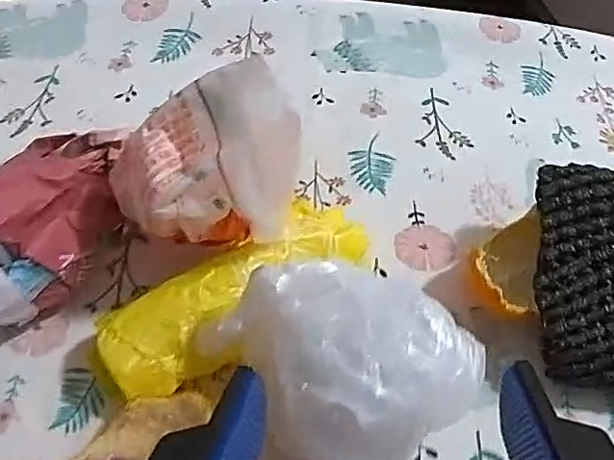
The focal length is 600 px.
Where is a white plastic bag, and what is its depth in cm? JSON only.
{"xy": [361, 365], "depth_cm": 13.6}
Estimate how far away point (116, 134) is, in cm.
18.8
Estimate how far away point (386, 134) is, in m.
0.249
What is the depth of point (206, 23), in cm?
26.6
